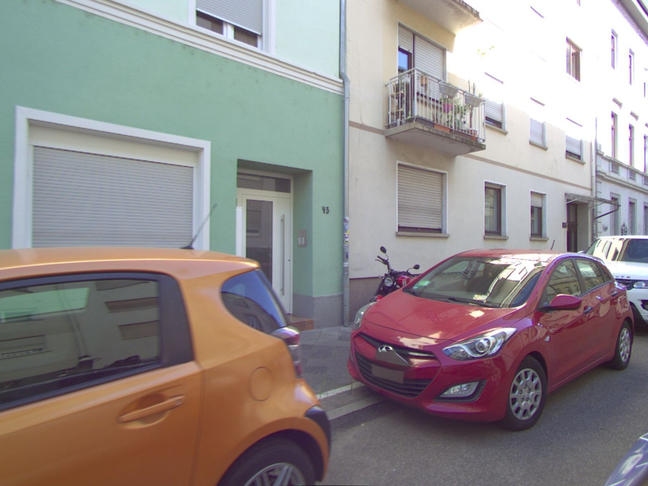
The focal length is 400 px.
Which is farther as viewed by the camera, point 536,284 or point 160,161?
point 160,161

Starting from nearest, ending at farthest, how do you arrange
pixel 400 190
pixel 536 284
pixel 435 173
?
pixel 536 284 → pixel 400 190 → pixel 435 173

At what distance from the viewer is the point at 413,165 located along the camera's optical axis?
8.91 metres

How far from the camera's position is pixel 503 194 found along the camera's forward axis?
11492 millimetres

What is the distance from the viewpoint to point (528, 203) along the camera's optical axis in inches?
480

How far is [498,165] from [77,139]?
10.00m

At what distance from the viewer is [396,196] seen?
8.37 m

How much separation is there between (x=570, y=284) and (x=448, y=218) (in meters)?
5.40

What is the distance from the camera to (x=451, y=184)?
31.6ft

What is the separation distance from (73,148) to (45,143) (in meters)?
0.29

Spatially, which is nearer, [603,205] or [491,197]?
[491,197]

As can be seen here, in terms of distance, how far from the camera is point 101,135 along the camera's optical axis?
5065 millimetres

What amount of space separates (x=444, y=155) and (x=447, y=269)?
5479 mm

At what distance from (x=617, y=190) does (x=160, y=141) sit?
19.6m

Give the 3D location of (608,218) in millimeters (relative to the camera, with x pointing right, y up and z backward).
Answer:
(12168, 984, -16970)

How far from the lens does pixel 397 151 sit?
8388mm

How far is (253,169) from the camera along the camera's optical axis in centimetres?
691

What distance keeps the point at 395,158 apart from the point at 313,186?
226cm

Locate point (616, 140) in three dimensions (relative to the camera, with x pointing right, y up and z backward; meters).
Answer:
(13.57, 4.59, -18.39)

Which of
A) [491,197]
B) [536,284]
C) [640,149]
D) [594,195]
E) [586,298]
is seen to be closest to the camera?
[536,284]

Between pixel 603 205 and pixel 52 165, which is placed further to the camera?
pixel 603 205

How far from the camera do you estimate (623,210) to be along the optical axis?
18227 millimetres

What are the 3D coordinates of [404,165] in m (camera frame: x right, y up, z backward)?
(1.77, 1.62, -8.72)
